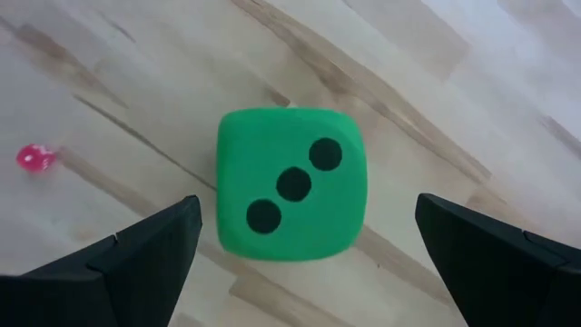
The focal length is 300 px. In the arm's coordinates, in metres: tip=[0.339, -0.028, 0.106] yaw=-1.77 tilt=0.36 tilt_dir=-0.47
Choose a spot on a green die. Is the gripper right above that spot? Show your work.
Green die: pixel (290, 185)
Spot straight below the gripper: (303, 197)
Gap right in the picture: about -0.006 m
Gap up in the picture: about 0.006 m
Picture right, in the arm's axes = (cos(yaw), sin(yaw)) = (cos(-1.77), sin(-1.77)) = (-0.198, -0.980)
Picture up, in the arm's axes = (-sin(yaw), cos(yaw)) = (0.980, -0.198)
Move = gap right * picture right + gap up * picture up = -0.006 * (-0.198, -0.980) + 0.006 * (0.980, -0.198) = (0.007, 0.005) m
Goal = tip + move = (0.339, -0.028) + (0.007, 0.005) = (0.346, -0.023) m
Length of the move = sqrt(0.007^2 + 0.005^2) = 0.009 m
Lined up (within 0.02 m)? 0.009 < 0.02, so yes
